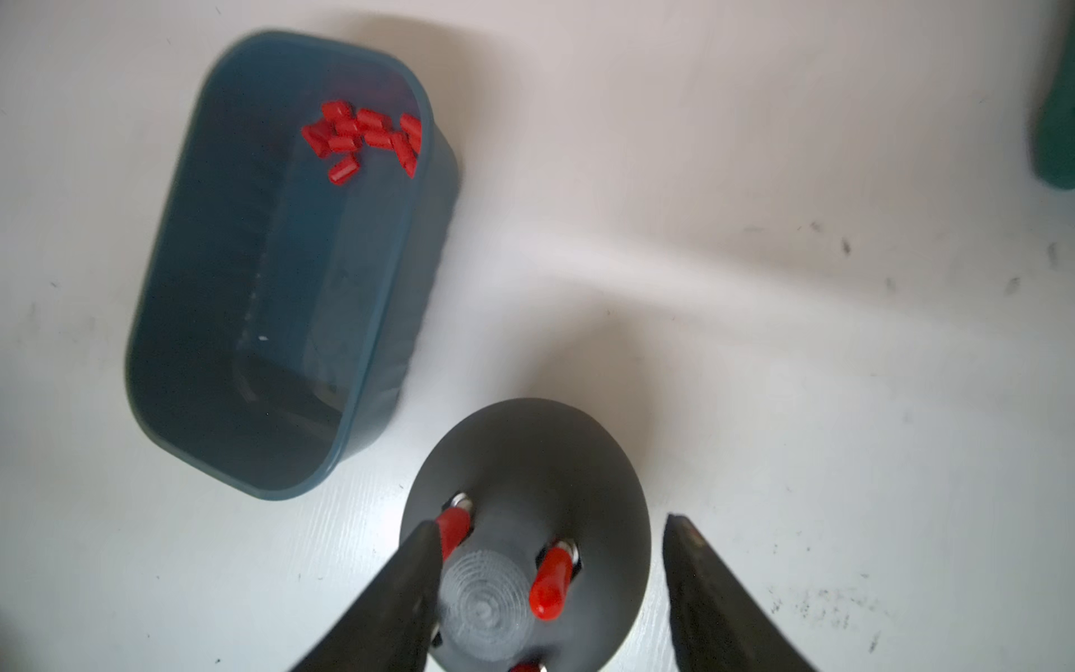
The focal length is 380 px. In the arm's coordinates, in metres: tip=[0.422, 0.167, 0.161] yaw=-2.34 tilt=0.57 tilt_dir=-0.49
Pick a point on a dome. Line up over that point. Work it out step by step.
Dome: at (610, 466)
Going straight down, the gripper lands at: (572, 477)
Error right in the image ~ 0.014 m
Error up in the image ~ 0.001 m
Image right, in the arm's axes = (cos(yaw), sin(yaw)) = (cos(-2.34), sin(-2.34)) = (-0.696, -0.718)
Image up, in the arm's axes = (-sin(yaw), cos(yaw)) = (0.718, -0.696)
Move = error right * image right + error up * image up = 0.014 * (-0.696, -0.718) + 0.001 * (0.718, -0.696) = (-0.009, -0.011) m
New position = tip + move = (0.422, 0.167) + (-0.009, -0.011) = (0.413, 0.156) m
Length of the move = sqrt((-0.009)**2 + (-0.011)**2) = 0.014 m
Already lined up (within 0.02 m)? 0.014 < 0.02, so yes
